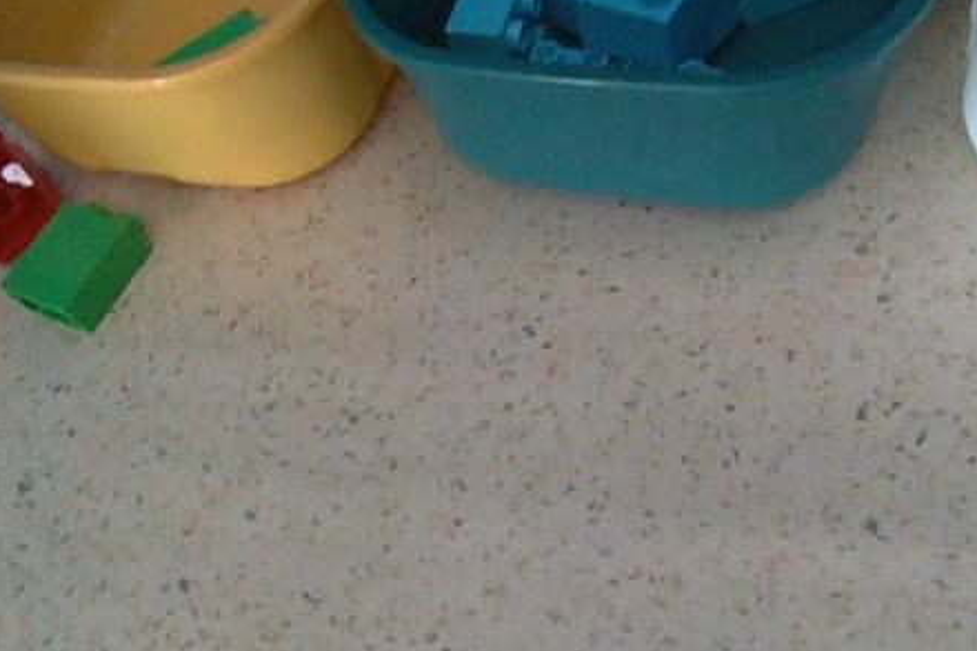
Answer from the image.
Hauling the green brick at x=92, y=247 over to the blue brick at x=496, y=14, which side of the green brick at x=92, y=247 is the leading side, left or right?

right

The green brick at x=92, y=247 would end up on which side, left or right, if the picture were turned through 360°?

left

